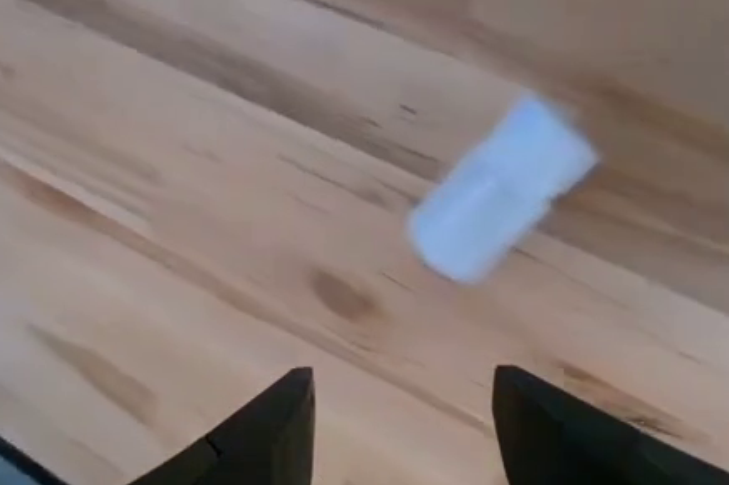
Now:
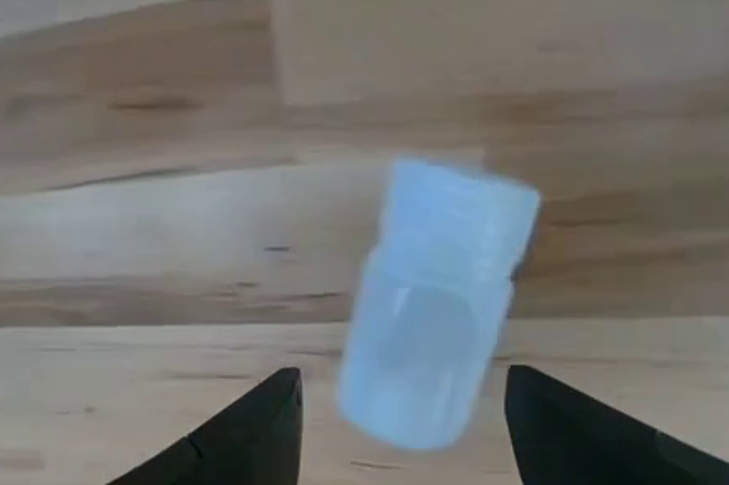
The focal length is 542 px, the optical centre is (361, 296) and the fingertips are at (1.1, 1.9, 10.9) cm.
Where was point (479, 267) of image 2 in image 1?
[540, 186]
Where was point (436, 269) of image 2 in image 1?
[513, 178]
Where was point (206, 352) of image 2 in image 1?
[317, 154]
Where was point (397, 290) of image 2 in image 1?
[485, 181]
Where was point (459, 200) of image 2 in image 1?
[550, 137]
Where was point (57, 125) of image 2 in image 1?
out of view
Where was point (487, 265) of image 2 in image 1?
[545, 187]
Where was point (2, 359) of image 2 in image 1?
[163, 90]
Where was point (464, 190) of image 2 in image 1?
[556, 132]
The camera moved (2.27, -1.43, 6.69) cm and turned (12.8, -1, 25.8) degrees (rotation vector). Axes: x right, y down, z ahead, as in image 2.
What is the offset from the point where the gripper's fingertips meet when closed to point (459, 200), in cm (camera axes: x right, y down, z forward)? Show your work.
Same point in image 1: (550, 137)
Lens distortion: small
Without the rotation = (550, 137) rotated by (-12.8, 1, -25.8) degrees = (492, 194)
Disparity in x = 492 − 459 = 33 px
Pixels from centre = 492 − 361 = 131 px
Depth = (focal length × move right − pixels from centre × move ahead) ÷ disparity = (542 × 2.27 − 131 × 6.69) ÷ 33 = (1230.34 − 876.39) ÷ 33 = 353.95 ÷ 33 = 10.7 cm
Right of the camera = (x − centre x) × depth ÷ focal length = (459 − 361) × 10.7 ÷ 542 = 1.9 cm
Down from the camera = (y − centre y) × depth ÷ focal length = (200 − 296) × 10.7 ÷ 542 = -1.9 cm
From the fingertips = (right, down, depth) − fingertips = (1.9, -1.9, 10.7) − (1.1, 1.9, 10.9) = (0.8, -3.8, -0.2) cm
Between the fingers? no
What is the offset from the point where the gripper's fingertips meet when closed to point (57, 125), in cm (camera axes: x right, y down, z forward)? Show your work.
Same point in image 1: out of view, so can't triangulate
Estimated depth ≈ 15.8 cm
Right of the camera = (x − centre x) × depth ÷ focal length = (57 − 361) × 15.8 ÷ 542 = -8.9 cm
Down from the camera = (y − centre y) × depth ÷ focal length = (125 − 296) × 15.8 ÷ 542 = -5.0 cm
From the fingertips = (right, down, depth) − fingertips = (-8.9, -5.0, 15.8) − (1.1, 1.9, 10.9) = (-10.0, -6.9, 4.9) cm
Between the fingers? no
